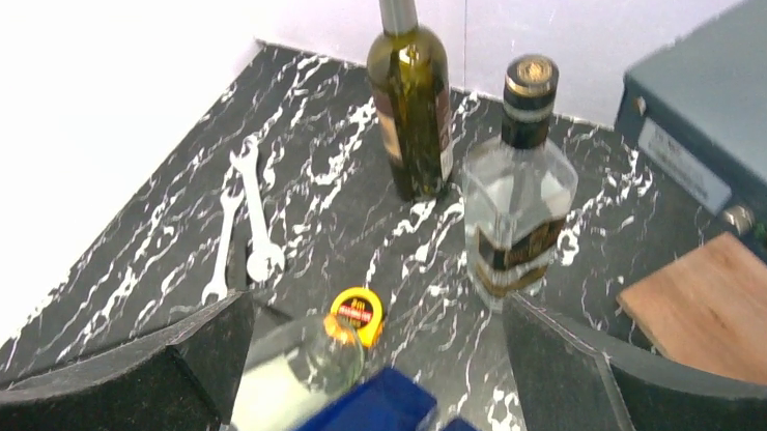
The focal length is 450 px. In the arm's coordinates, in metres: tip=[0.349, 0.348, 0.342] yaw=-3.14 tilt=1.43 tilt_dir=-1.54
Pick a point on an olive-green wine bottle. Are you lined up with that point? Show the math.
Olive-green wine bottle: pixel (408, 53)
Spot straight below the gripper: (438, 429)
Offset right in the picture ≈ 0.008 m (measured in the arm's xy plane; from this camera angle, the point appears left of the landing spot)
Offset up in the picture ≈ 0.275 m
Picture right, in the arm's axes = (cos(yaw), sin(yaw)) = (cos(-3.14), sin(-3.14)) = (-1.000, -0.002)
Picture up, in the arm's axes = (-sin(yaw), cos(yaw)) = (0.002, -1.000)
Move = offset right · picture right + offset up · picture up = 0.008 · (-1.000, -0.002) + 0.275 · (0.002, -1.000) = (-0.007, -0.275) m
Goal = tip + move = (0.349, 0.348) + (-0.007, -0.275) = (0.342, 0.073) m
Length of the move = √((-0.007)² + (-0.275)²) = 0.275 m
Lined up (within 0.02 m)? 0.275 ≥ 0.02, so no
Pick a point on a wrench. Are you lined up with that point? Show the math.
Wrench: pixel (267, 254)
Spot straight below the gripper: (438, 429)
Offset right in the picture ≈ -0.195 m
Offset up in the picture ≈ 0.216 m
Picture right, in the arm's axes = (cos(yaw), sin(yaw)) = (cos(-3.14), sin(-3.14)) = (-1.000, -0.002)
Picture up, in the arm's axes = (-sin(yaw), cos(yaw)) = (0.002, -1.000)
Move = offset right · picture right + offset up · picture up = -0.195 · (-1.000, -0.002) + 0.216 · (0.002, -1.000) = (0.195, -0.216) m
Goal = tip + move = (0.349, 0.348) + (0.195, -0.216) = (0.544, 0.132) m
Length of the move = √(0.195² + (-0.216)²) = 0.291 m
Lined up (within 0.02 m)? 0.291 ≥ 0.02, so no
